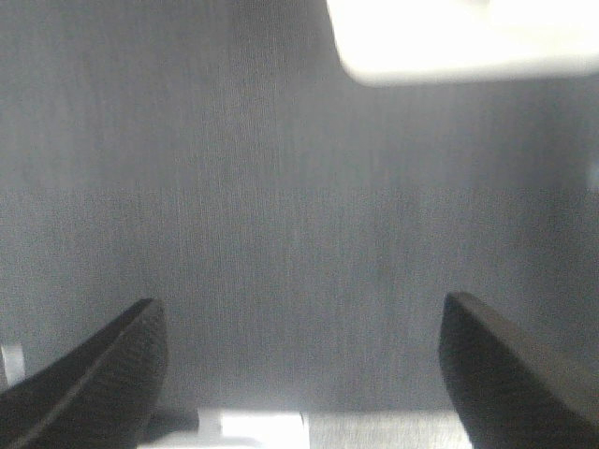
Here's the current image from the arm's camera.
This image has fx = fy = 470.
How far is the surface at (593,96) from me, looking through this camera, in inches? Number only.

14.2

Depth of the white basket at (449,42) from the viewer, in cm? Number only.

37.1

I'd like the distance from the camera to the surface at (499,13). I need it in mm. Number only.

369

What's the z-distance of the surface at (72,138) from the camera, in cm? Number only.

39.8

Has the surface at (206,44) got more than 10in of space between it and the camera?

yes

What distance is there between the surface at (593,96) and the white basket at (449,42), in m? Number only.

0.116

